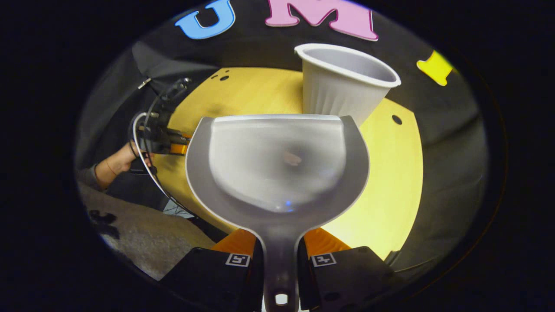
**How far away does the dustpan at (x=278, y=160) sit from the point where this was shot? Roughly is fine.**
7 inches

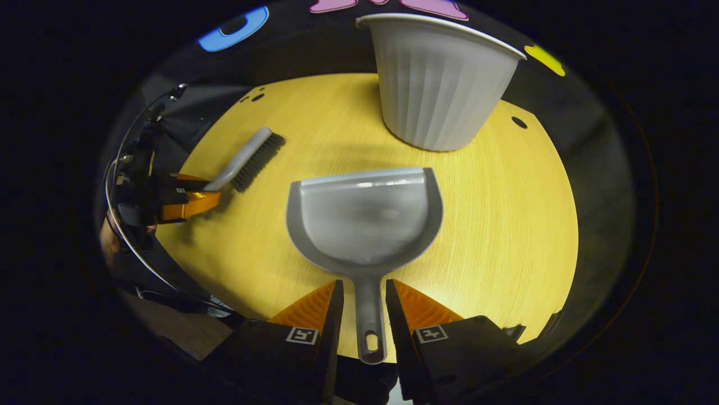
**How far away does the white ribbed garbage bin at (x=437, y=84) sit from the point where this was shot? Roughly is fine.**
6 inches

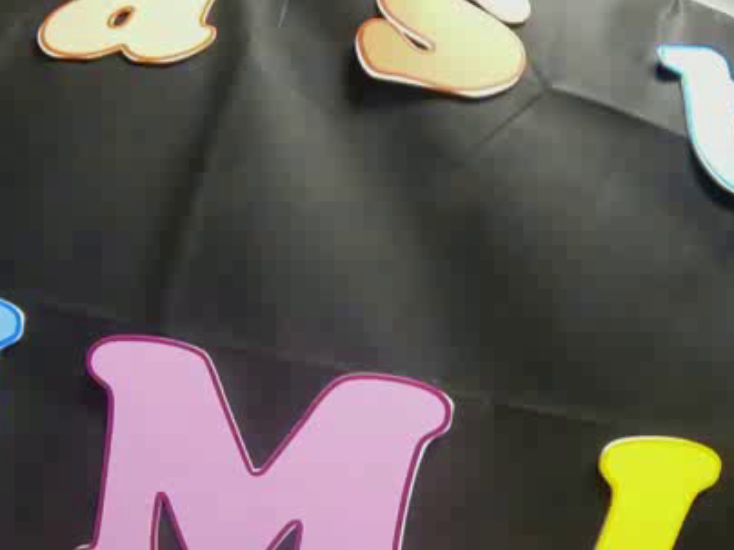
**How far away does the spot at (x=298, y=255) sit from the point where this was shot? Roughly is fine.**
24 inches

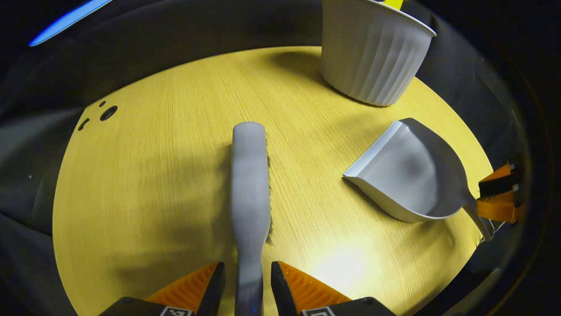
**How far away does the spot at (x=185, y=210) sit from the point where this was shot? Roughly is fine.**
7 inches

